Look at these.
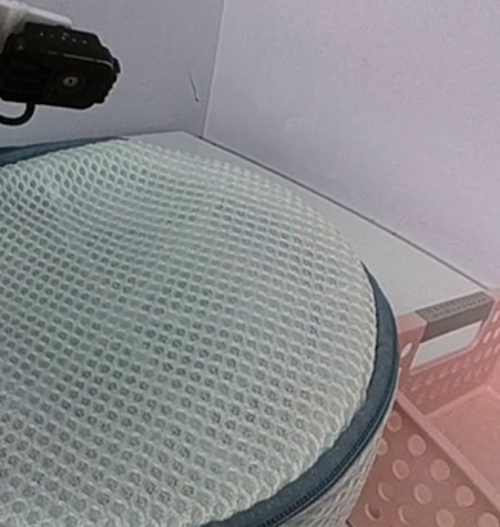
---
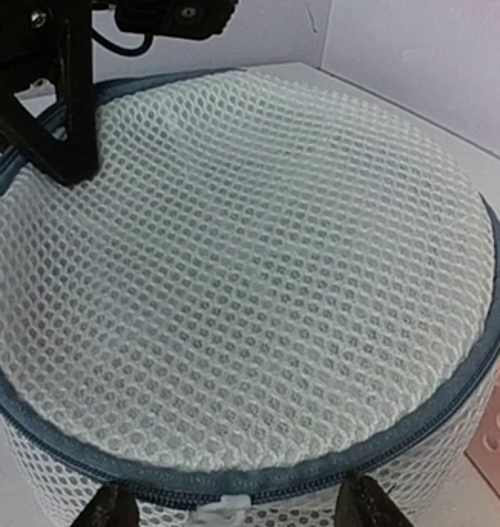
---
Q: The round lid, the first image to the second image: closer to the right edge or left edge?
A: Right edge.
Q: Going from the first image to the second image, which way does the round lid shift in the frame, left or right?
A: Right.
